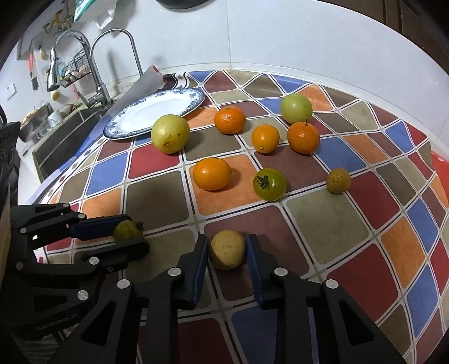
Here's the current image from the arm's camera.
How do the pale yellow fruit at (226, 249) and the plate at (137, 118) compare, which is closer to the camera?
the pale yellow fruit
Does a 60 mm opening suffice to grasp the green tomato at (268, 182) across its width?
yes
